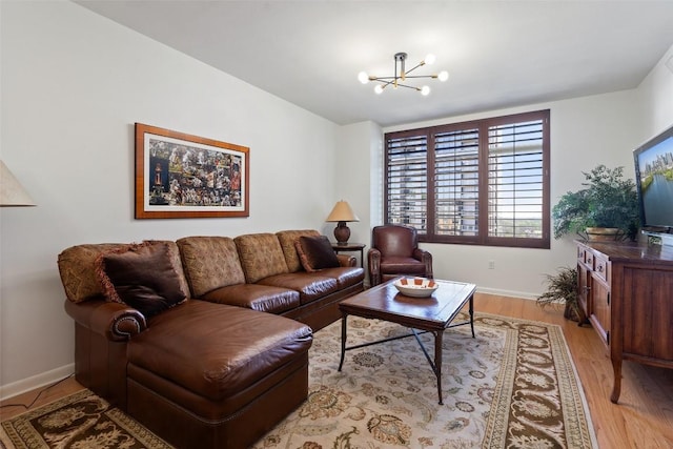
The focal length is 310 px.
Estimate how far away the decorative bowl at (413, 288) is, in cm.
243.7
